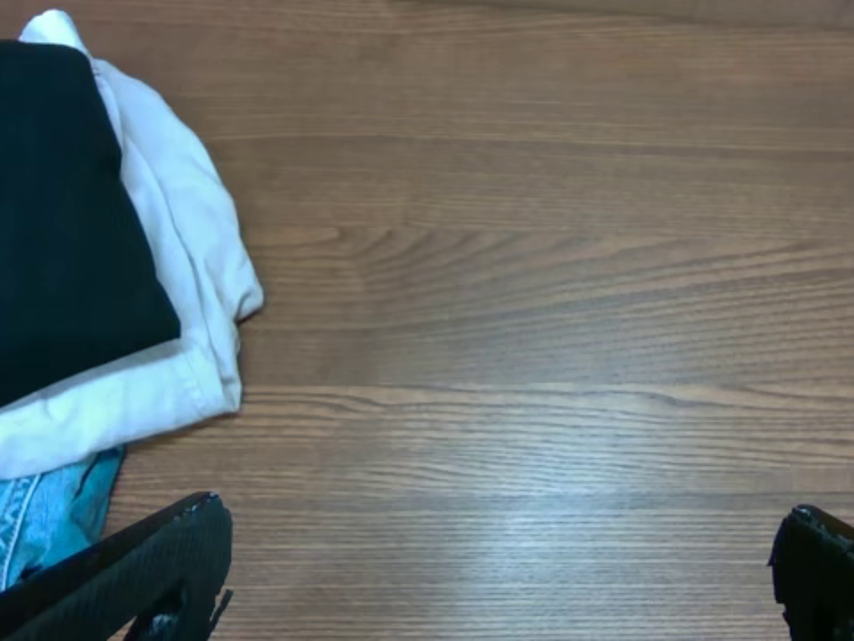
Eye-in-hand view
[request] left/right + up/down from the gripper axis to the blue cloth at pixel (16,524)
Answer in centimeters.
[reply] left: 25.1 cm, down: 15.1 cm
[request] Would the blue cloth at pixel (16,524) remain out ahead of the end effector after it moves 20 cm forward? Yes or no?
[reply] no
